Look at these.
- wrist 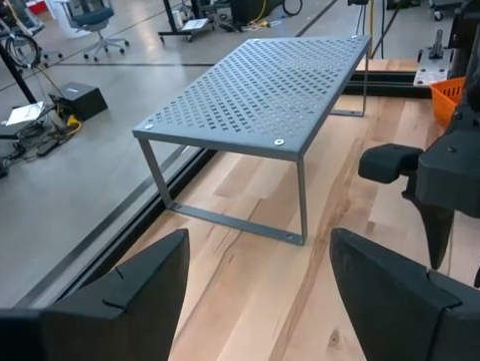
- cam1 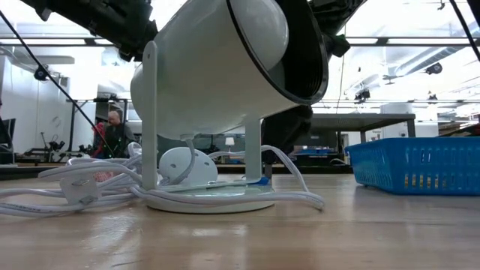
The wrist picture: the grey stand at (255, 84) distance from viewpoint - 16.9 inches.
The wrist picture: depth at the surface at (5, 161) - 101.6 inches.
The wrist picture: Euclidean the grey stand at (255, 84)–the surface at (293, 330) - 11.7 inches.
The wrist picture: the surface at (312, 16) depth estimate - 154.5 inches.
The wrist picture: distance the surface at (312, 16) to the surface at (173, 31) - 69.1 inches.
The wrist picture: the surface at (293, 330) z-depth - 12.1 inches.
